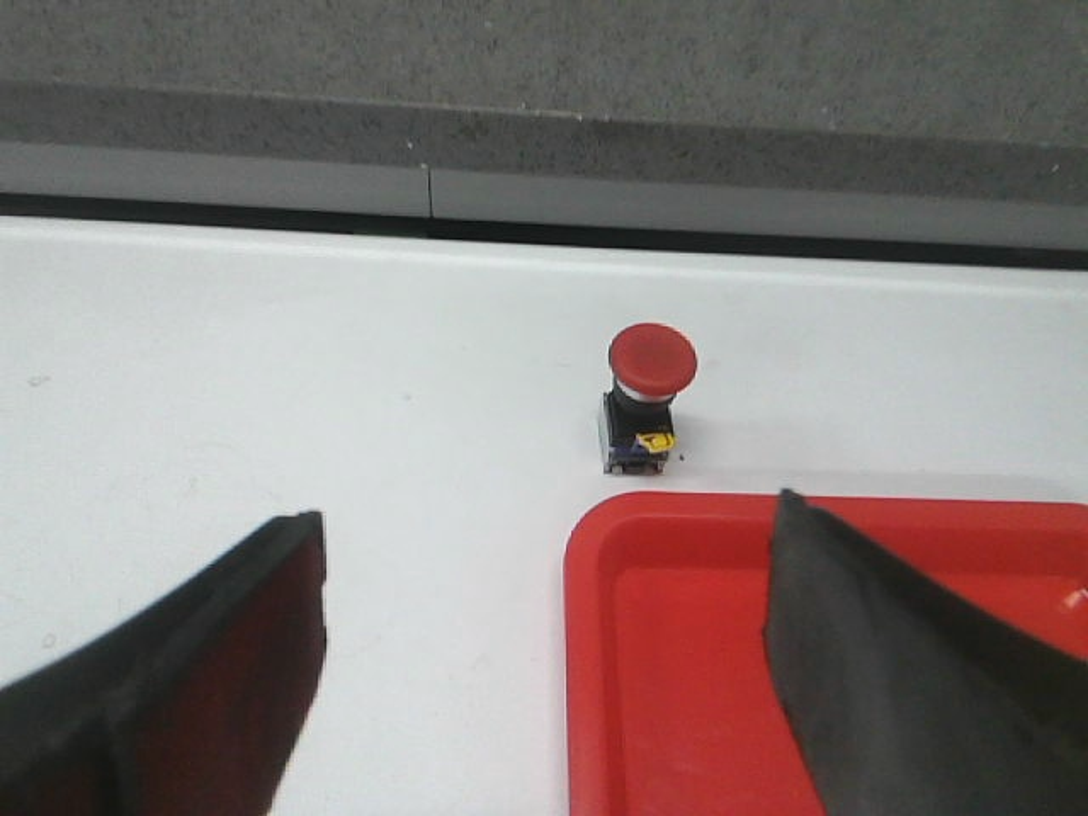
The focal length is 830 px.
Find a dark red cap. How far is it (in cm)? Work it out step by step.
Pixel: (651, 357)
Edge pixels: (609, 360), (696, 360)
Span in pixels = 696 - 609 = 87 px
Real span ≈ 3.7 cm
Depth = focal length × real span / span in pixels = 830 × 3.7 / 87 = 35.3 cm
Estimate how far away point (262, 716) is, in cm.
9.1
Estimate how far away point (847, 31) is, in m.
0.49
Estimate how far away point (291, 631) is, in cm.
9.9
